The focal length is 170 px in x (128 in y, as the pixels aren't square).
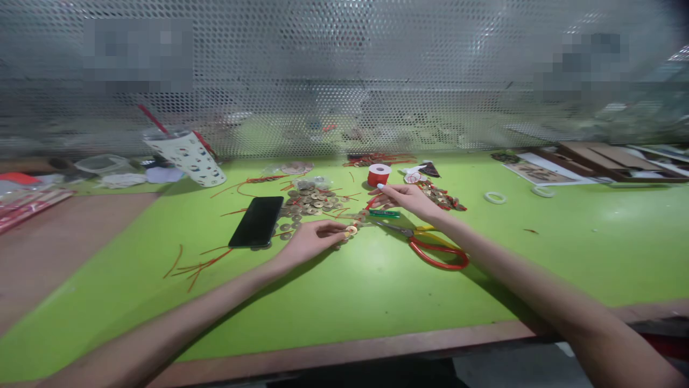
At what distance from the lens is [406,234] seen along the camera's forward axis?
1.131 ft

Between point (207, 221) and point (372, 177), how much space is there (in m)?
0.41

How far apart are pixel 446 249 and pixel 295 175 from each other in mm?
449

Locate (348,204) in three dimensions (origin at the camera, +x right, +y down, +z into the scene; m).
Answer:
(0.002, 0.038, 0.421)

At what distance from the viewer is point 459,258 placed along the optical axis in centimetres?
31.9

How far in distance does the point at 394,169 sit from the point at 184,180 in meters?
0.62

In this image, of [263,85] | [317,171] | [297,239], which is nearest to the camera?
[297,239]

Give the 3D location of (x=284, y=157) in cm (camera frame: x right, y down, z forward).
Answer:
(-22.6, -17.2, 60.4)

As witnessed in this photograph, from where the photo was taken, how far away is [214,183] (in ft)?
1.52

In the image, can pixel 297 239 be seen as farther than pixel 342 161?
No

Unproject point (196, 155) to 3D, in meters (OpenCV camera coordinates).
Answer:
(-0.345, -0.115, 0.387)

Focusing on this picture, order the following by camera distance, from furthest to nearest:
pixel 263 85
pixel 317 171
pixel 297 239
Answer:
pixel 263 85
pixel 317 171
pixel 297 239

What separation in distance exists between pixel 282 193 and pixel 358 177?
226 millimetres

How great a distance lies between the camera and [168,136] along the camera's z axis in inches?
13.90

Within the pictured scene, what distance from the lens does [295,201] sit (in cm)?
42.1

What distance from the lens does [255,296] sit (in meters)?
0.24

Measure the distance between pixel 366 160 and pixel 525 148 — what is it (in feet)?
2.22

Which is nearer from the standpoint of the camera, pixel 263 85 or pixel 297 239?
pixel 297 239

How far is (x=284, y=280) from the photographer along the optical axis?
25.3 cm

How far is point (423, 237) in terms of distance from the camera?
33.8 centimetres

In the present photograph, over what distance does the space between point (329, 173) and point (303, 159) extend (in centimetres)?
14.3

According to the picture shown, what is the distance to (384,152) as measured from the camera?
63.6 centimetres
